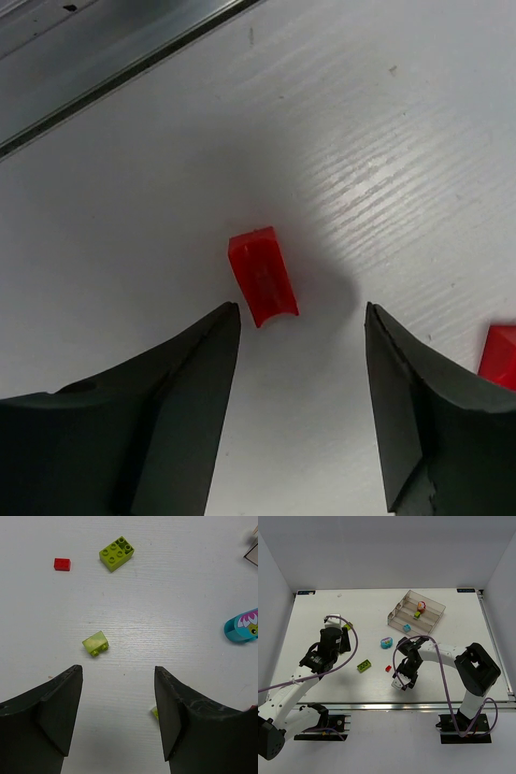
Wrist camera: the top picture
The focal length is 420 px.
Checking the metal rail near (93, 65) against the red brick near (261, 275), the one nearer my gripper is the red brick.
